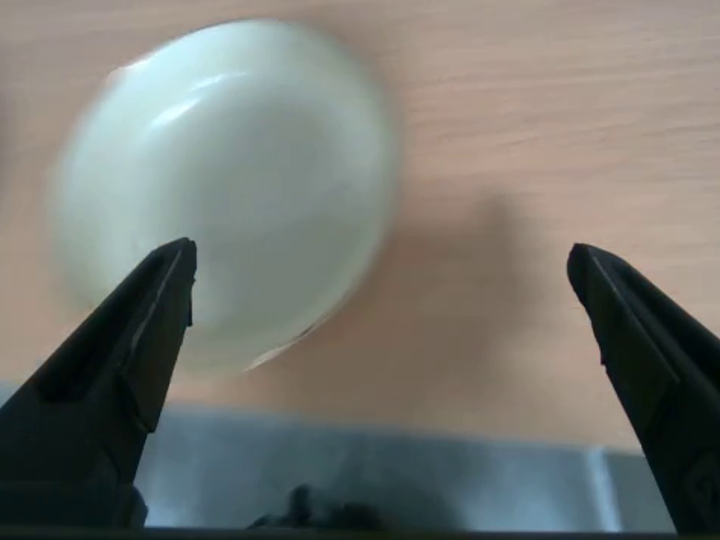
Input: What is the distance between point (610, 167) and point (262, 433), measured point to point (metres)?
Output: About 0.150 m.
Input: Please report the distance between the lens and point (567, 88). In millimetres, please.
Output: About 188 mm.
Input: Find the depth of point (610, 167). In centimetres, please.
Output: About 17.4 cm.
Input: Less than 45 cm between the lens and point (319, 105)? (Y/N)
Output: Y.
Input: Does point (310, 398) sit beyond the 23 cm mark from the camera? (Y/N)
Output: N.
